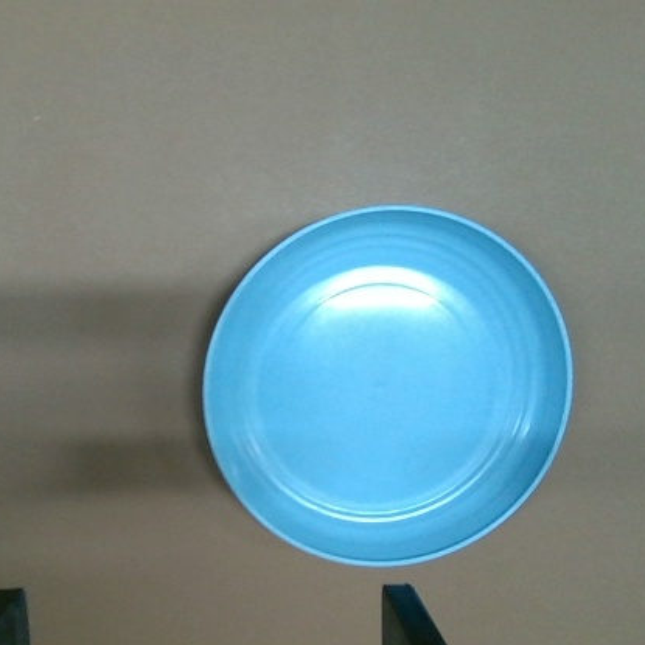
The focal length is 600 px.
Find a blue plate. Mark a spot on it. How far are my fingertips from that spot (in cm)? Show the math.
Where the fingertips would meet: pixel (206, 594), depth ≈ 16.4 cm
Blue plate: pixel (389, 376), depth ≈ 34.1 cm
Ahead = object depth − fingertip depth = 34.1 − 16.4 = 17.7 cm
Right of the fingertips ≈ 9.2 cm
Down from the fingertips ≈ -5.9 cm
Distance = √(ahead² + right² + down²) = √(17.7² + 9.2² + (-5.9)²) = 20.8 cm
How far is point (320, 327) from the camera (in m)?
0.34
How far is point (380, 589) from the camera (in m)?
0.37
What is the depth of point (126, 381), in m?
0.34
